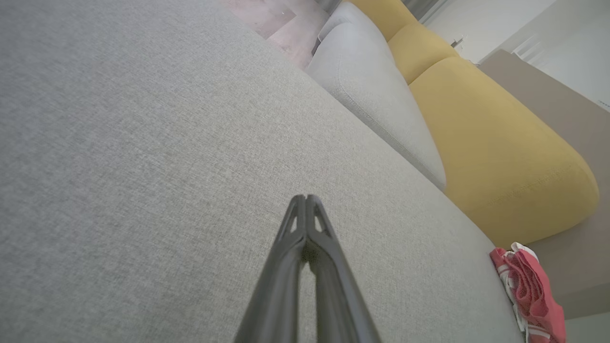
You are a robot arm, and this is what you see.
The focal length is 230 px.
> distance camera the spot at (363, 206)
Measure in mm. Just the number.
267
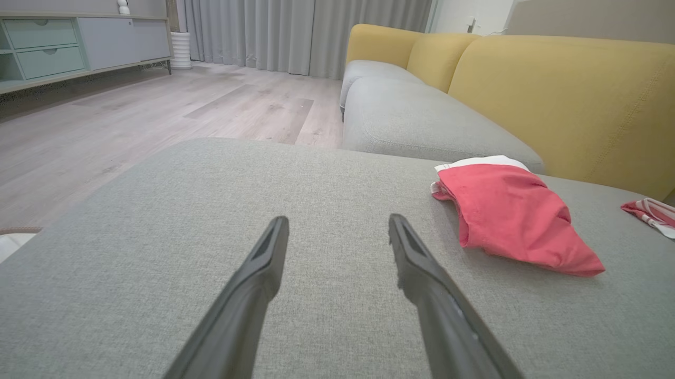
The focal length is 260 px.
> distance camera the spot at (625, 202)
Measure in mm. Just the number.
448
